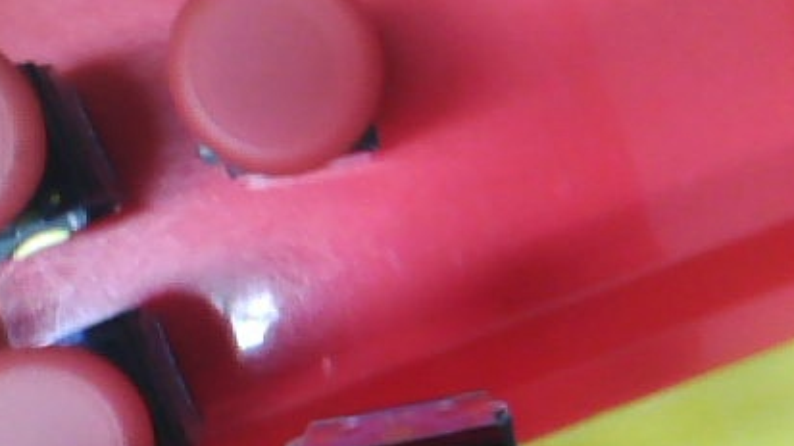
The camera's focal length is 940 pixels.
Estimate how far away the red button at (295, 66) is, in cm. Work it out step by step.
Real size ≈ 3.9 cm
Edge pixels: (170, 66), (381, 66)
Size in the image = 381 - 170 = 211 px
Distance from the camera = focal length * real size / size in the image = 940 * 3.9 / 211 = 17.4 cm
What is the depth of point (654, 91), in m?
0.256
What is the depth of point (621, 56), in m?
0.255
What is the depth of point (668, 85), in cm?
25.7
